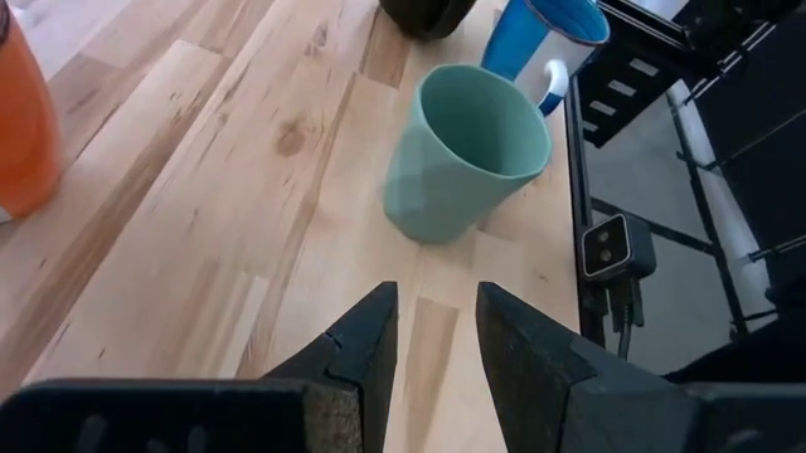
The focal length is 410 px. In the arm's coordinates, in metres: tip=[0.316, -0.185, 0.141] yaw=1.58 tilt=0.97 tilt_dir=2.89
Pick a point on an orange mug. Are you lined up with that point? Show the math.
Orange mug: at (29, 126)
Spot straight below the gripper: (330, 400)
Error right in the picture ≈ -0.161 m
Error up in the picture ≈ 0.096 m
Picture right, in the arm's axes = (cos(yaw), sin(yaw)) = (cos(1.58), sin(1.58)) = (-0.009, 1.000)
Picture up, in the arm's axes = (-sin(yaw), cos(yaw)) = (-1.000, -0.009)
Move = error right * picture right + error up * picture up = -0.161 * (-0.009, 1.000) + 0.096 * (-1.000, -0.009) = (-0.095, -0.162) m
New position = tip + move = (0.316, -0.185) + (-0.095, -0.162) = (0.221, -0.347) m
Distance to move = sqrt((-0.095)^2 + (-0.162)^2) = 0.188 m
Lined up (within 0.02 m)? 0.188 >= 0.02, so no
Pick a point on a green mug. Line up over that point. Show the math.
Green mug: at (474, 145)
Spot straight below the gripper: (330, 400)
Error right in the picture ≈ 0.077 m
Error up in the picture ≈ 0.170 m
Picture right, in the arm's axes = (cos(yaw), sin(yaw)) = (cos(1.58), sin(1.58)) = (-0.009, 1.000)
Picture up, in the arm's axes = (-sin(yaw), cos(yaw)) = (-1.000, -0.009)
Move = error right * picture right + error up * picture up = 0.077 * (-0.009, 1.000) + 0.170 * (-1.000, -0.009) = (-0.171, 0.075) m
New position = tip + move = (0.316, -0.185) + (-0.171, 0.075) = (0.145, -0.110) m
Distance to move = sqrt((-0.171)^2 + 0.075^2) = 0.187 m
Lined up before the move (within 0.02 m)? 0.187 >= 0.02, so no
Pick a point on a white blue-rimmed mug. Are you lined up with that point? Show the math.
White blue-rimmed mug: at (549, 32)
Spot straight below the gripper: (330, 400)
Error right in the picture ≈ 0.124 m
Error up in the picture ≈ 0.259 m
Picture right, in the arm's axes = (cos(yaw), sin(yaw)) = (cos(1.58), sin(1.58)) = (-0.009, 1.000)
Picture up, in the arm's axes = (-sin(yaw), cos(yaw)) = (-1.000, -0.009)
Move = error right * picture right + error up * picture up = 0.124 * (-0.009, 1.000) + 0.259 * (-1.000, -0.009) = (-0.260, 0.122) m
New position = tip + move = (0.316, -0.185) + (-0.260, 0.122) = (0.056, -0.063) m
Distance to move = sqrt((-0.260)^2 + 0.122^2) = 0.287 m
Lined up (within 0.02 m)? 0.287 >= 0.02, so no
